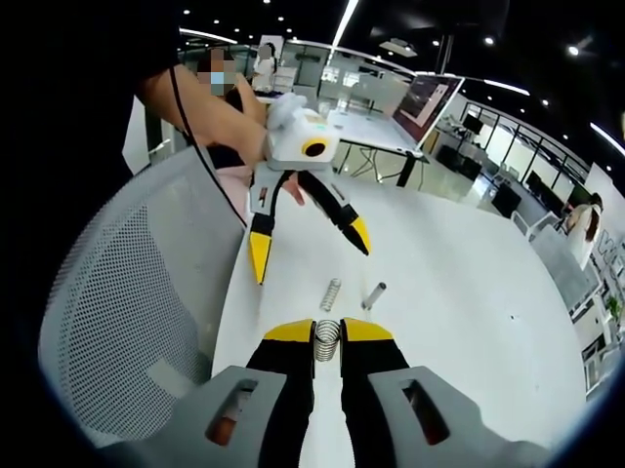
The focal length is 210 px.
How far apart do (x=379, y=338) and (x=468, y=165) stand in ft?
17.570

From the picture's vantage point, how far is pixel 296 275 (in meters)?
0.307

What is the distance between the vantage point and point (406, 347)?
0.243 m

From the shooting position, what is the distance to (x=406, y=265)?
14.56 inches

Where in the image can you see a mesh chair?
[118,311]

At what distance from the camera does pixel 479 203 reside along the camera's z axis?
307.4 cm

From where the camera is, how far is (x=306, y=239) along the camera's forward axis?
370 mm

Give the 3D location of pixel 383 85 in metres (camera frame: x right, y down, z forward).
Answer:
(1.501, -3.540, 3.935)

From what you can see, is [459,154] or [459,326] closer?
[459,326]

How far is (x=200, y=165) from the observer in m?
0.246

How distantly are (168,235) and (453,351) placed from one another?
434mm

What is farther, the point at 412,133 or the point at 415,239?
the point at 412,133

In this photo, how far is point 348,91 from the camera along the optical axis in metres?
4.124

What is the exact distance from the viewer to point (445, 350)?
0.788 ft

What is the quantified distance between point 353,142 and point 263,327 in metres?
0.434

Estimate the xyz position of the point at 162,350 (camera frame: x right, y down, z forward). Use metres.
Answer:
(-0.170, 0.128, 0.144)

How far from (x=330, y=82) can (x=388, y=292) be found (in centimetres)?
525.7

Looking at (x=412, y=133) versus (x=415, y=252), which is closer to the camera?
(x=415, y=252)
